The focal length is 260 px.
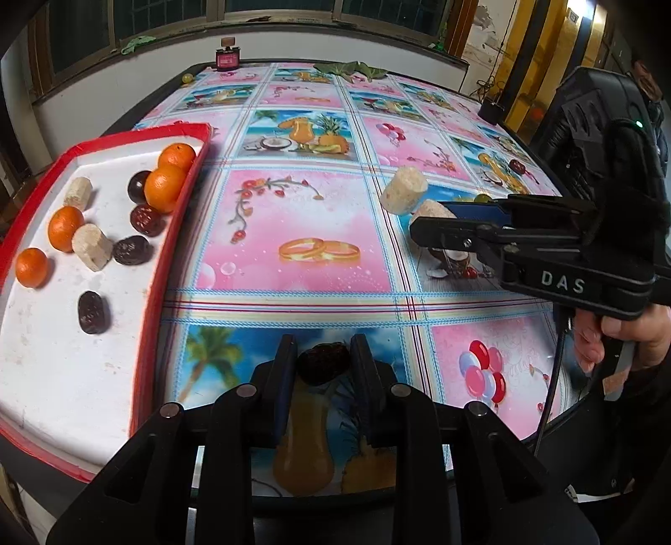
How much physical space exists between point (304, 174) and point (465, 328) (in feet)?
0.601

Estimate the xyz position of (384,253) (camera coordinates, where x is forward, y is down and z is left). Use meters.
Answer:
(0.181, -0.015, -0.044)

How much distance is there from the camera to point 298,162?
0.760 ft

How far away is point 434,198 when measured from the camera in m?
0.229

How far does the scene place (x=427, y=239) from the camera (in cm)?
14.7

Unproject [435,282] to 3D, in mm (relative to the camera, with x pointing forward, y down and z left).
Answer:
(172, 5, -80)

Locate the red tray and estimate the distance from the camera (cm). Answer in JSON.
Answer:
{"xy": [145, 336], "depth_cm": 9.7}

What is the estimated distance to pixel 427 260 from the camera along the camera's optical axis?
183 mm

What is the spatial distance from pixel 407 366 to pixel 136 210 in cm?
21.1

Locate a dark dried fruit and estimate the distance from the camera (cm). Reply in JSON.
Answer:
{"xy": [323, 363], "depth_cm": 11.8}

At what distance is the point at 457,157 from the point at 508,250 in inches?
11.05

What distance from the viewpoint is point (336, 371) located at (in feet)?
0.395

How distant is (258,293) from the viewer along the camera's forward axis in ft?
0.496

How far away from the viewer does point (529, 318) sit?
0.541ft

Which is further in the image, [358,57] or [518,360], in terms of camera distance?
[358,57]

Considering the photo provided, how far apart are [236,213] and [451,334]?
0.176 m

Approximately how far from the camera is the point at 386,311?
15.5 centimetres

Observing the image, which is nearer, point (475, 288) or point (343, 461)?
point (343, 461)

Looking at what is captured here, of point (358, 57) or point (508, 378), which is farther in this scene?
point (358, 57)
